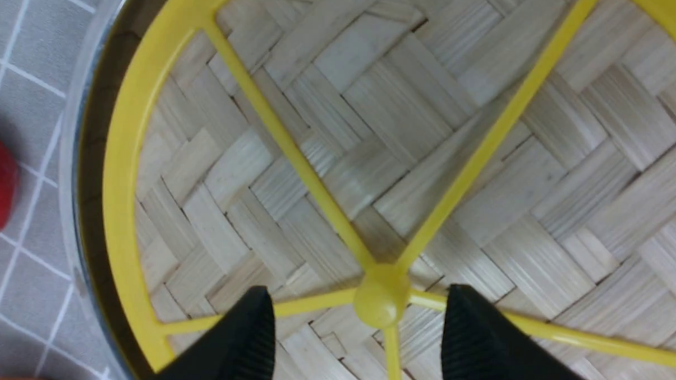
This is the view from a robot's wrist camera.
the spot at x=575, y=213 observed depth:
14 cm
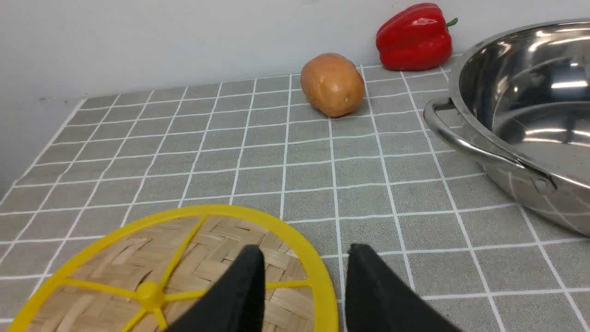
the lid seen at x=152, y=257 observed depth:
30 cm
